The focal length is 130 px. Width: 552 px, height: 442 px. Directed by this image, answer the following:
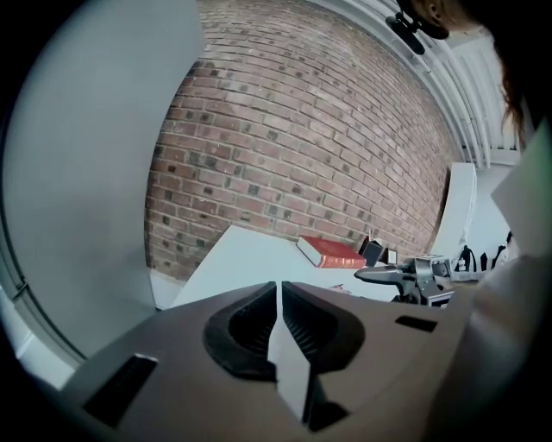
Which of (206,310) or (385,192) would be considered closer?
(206,310)

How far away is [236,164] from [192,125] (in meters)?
0.26

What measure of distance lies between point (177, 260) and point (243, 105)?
2.481ft

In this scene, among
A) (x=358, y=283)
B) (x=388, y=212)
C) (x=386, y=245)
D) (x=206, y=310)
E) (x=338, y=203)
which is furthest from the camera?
(x=386, y=245)

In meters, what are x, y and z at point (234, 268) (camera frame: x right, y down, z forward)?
(-0.094, 0.108, 0.276)

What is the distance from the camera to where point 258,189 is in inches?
20.20

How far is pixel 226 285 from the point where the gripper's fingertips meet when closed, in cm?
16.2

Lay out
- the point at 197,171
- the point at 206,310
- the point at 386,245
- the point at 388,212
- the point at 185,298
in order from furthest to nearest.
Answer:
the point at 386,245, the point at 388,212, the point at 197,171, the point at 185,298, the point at 206,310

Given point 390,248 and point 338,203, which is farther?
point 390,248

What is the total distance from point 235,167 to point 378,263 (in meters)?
0.92

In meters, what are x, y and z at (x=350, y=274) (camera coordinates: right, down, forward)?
(0.271, 0.196, 0.415)

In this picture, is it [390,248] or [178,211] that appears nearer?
[178,211]

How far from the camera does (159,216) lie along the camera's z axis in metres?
0.47

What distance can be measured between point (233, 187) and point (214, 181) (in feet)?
0.27

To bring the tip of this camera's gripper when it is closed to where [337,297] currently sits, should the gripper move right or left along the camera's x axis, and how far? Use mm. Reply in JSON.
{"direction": "right", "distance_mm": 33}

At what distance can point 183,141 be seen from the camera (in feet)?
1.36

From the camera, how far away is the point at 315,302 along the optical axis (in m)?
0.07

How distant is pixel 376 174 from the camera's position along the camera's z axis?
569 millimetres

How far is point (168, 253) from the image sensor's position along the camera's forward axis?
52.0 centimetres

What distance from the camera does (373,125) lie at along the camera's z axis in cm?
49.9

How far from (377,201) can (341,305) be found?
30.27 inches

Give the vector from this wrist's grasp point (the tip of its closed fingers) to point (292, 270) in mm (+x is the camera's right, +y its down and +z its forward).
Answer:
(39, 86, 234)

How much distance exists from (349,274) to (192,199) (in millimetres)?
673

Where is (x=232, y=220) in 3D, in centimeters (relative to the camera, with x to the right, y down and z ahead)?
(-18.2, 0.2, 53.0)

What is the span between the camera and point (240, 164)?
479 millimetres

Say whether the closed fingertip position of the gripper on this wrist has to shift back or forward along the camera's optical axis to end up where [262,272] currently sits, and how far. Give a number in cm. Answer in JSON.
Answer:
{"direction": "forward", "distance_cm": 18.7}

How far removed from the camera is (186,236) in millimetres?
515
